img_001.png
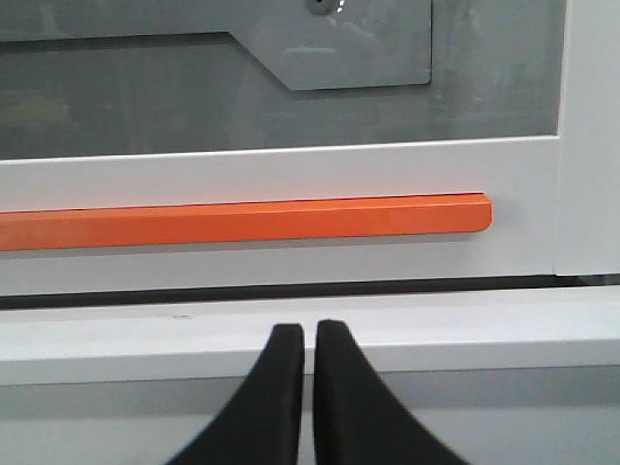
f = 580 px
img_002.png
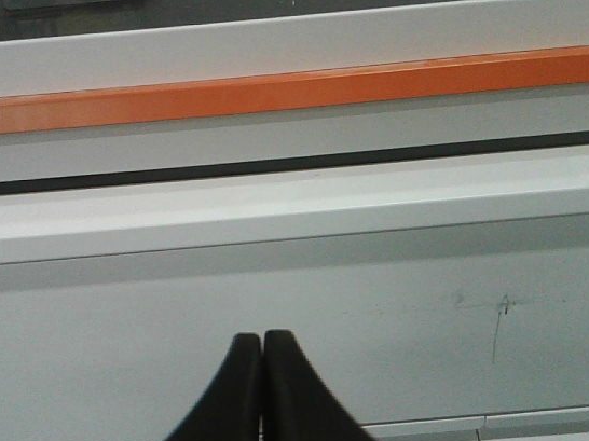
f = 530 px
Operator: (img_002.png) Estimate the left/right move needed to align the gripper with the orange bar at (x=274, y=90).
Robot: right: 0.5 in
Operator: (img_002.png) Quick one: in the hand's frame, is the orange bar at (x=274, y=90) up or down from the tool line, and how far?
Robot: up: 1.2 in
